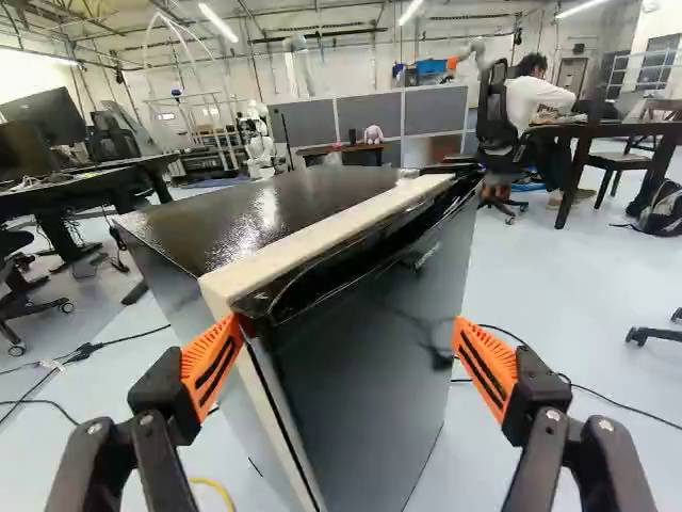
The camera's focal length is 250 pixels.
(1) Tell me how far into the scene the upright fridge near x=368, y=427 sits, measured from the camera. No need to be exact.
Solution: 0.3 m
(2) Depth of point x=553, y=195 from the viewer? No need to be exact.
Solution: 2.6 m
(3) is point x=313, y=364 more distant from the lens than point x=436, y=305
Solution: no
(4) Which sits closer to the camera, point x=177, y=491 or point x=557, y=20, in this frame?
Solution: point x=177, y=491
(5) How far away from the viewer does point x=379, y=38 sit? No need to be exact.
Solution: 6.0 m
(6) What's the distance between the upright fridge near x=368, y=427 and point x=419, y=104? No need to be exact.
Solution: 3.9 m
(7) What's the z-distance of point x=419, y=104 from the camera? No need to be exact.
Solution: 3.3 m
